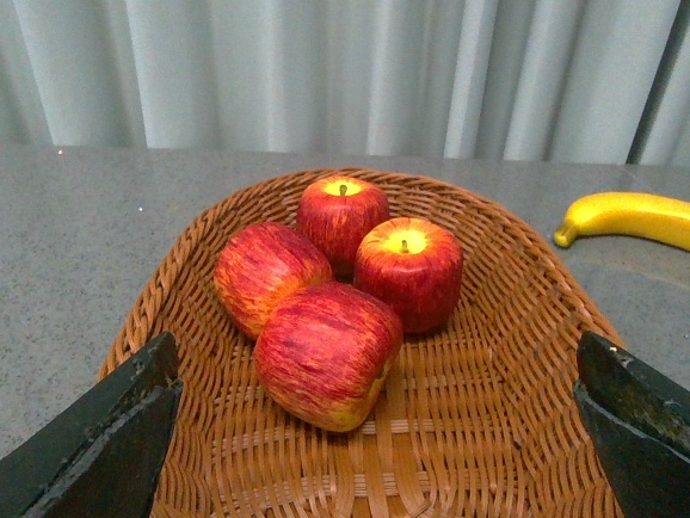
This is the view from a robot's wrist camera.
Distance of the wicker basket @ (474, 431) relative to the banana @ (659, 219), in inches? -> 12.3 inches.
1 inch of clearance, enough for the apple @ (328, 345)? Answer yes or no. -> No.
Work out how far the apple @ (328, 345) is from the camera's viewpoint. [inches] -> 8.5 inches.
